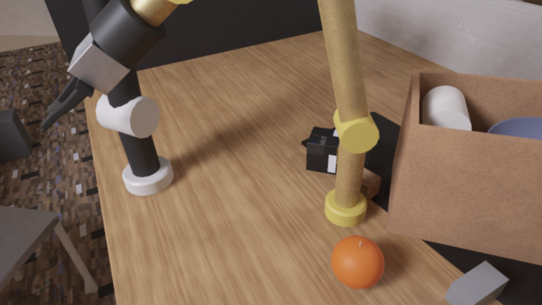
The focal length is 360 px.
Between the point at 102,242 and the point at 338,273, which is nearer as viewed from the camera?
the point at 338,273

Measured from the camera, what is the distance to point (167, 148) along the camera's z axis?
2.824 feet

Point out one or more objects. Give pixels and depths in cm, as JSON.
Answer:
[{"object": "block", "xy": [476, 288], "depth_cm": 49.5}]

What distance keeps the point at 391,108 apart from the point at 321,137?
33.0 cm

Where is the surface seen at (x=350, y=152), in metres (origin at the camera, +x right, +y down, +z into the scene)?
(0.125, 0.001, 0.559)

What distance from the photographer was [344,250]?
0.523 m

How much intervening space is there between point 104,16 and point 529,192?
0.608m

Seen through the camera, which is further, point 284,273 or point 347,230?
point 347,230

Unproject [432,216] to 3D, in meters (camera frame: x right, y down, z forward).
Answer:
(0.262, 0.105, 0.578)

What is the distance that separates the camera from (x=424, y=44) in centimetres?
120.6

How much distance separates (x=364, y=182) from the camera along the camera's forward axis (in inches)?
26.54

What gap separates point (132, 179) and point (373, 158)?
518 mm

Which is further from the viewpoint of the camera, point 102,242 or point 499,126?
point 102,242

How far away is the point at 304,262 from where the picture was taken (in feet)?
1.926

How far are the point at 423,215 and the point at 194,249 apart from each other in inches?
15.35

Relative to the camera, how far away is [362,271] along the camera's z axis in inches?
19.83

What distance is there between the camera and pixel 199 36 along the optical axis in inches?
50.04

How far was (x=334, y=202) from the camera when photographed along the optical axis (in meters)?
0.645
